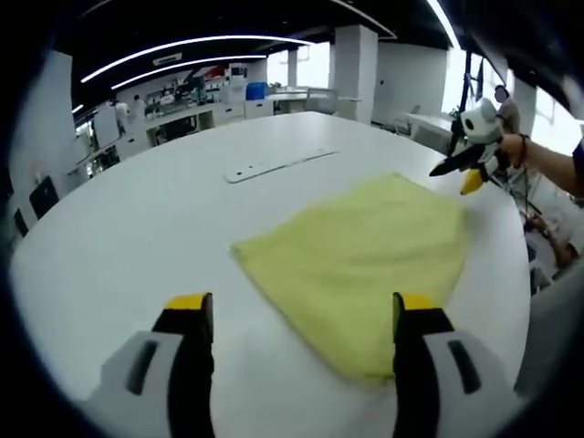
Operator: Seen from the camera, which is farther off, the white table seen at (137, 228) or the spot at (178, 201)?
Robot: spot at (178, 201)
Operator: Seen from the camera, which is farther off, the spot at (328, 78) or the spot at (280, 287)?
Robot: spot at (328, 78)
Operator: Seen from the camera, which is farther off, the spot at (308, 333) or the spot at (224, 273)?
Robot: spot at (224, 273)
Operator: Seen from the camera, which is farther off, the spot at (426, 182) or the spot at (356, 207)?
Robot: spot at (426, 182)
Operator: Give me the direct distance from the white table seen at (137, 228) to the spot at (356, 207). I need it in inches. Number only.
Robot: 14.7
